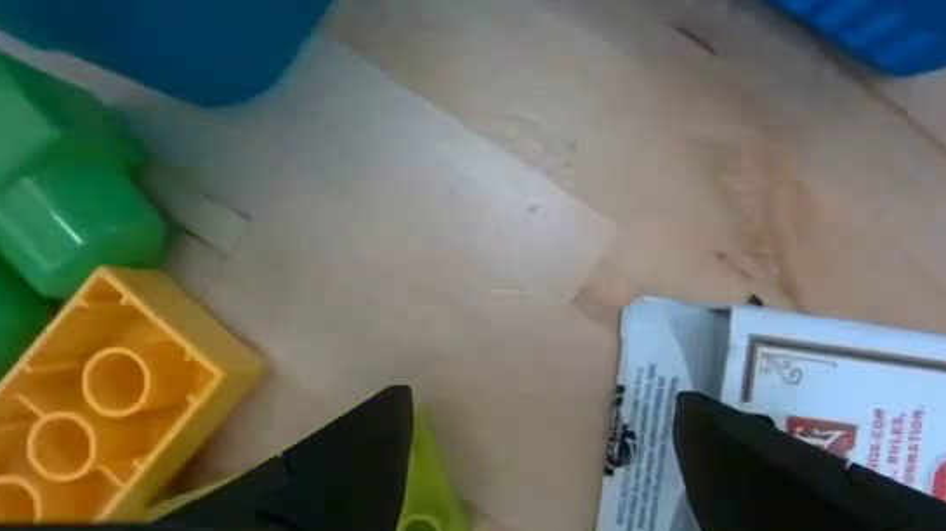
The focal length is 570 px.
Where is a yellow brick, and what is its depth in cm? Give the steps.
Location: (84, 408)
Edge pixels: (12, 366), (161, 492)
Apparent size = sqrt((161 - 12)^2 + (492 - 366)^2) = 195 px
Actual size: about 3.6 cm
Depth = focal length * actual size / apparent size = 570 * 3.6 / 195 = 10.5 cm
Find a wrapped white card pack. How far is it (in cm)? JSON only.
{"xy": [901, 394], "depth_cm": 10.6}
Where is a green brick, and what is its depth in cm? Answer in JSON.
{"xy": [32, 216], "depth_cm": 10.1}
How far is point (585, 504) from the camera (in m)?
0.126
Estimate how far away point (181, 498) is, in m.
0.118
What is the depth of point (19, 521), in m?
0.109
